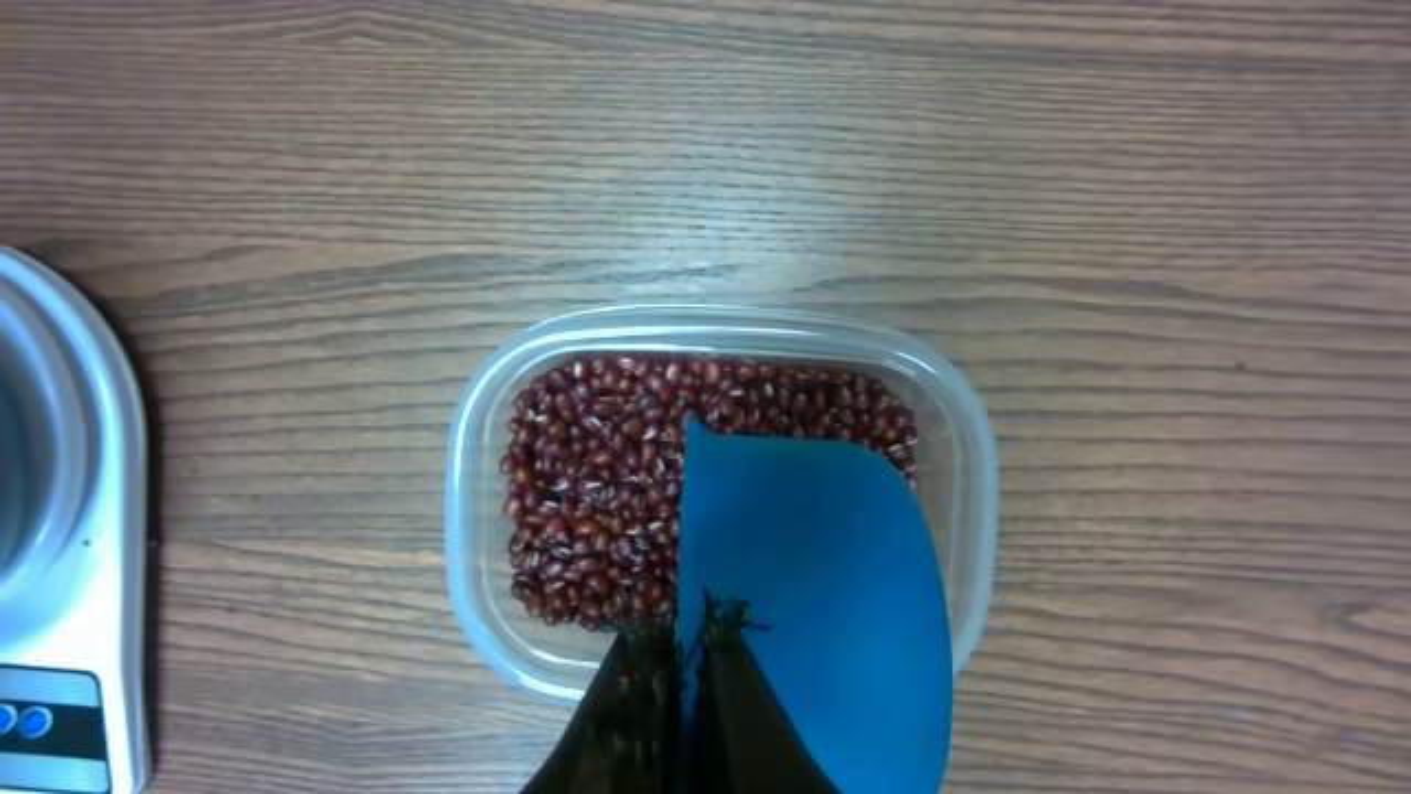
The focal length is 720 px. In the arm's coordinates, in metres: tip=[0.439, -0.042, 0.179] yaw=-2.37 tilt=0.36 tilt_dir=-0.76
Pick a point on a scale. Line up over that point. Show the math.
Scale: at (71, 404)
Going straight down, the gripper lands at: (709, 452)
Offset right in the picture ≈ -0.229 m
Offset up in the picture ≈ 0.020 m
Picture right, in the arm's axes = (cos(yaw), sin(yaw)) = (cos(-2.37), sin(-2.37)) = (-0.717, -0.697)
Picture up, in the arm's axes = (-sin(yaw), cos(yaw)) = (0.697, -0.717)
Move = offset right × picture right + offset up × picture up = -0.229 × (-0.717, -0.697) + 0.020 × (0.697, -0.717) = (0.178, 0.145) m
Target = tip + move = (0.439, -0.042) + (0.178, 0.145) = (0.617, 0.103) m
Length of the move = √(0.178² + 0.145²) = 0.230 m
Lined up before moving (within 0.02 m)? 0.230 ≥ 0.02, so no
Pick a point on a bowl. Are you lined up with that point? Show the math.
Bowl: at (545, 658)
Going straight down, the gripper lands at: (709, 452)
Offset right in the picture ≈ -0.049 m
Offset up in the picture ≈ -0.052 m
Picture right, in the arm's axes = (cos(yaw), sin(yaw)) = (cos(-2.37), sin(-2.37)) = (-0.717, -0.697)
Picture up, in the arm's axes = (-sin(yaw), cos(yaw)) = (0.697, -0.717)
Move = offset right × picture right + offset up × picture up = -0.049 × (-0.717, -0.697) + (-0.052) × (0.697, -0.717) = (-0.001, 0.071) m
Target = tip + move = (0.439, -0.042) + (-0.001, 0.071) = (0.438, 0.029) m
Length of the move = √((-0.001)² + 0.071²) = 0.071 m
Lined up (within 0.02 m)? 0.071 ≥ 0.02, so no
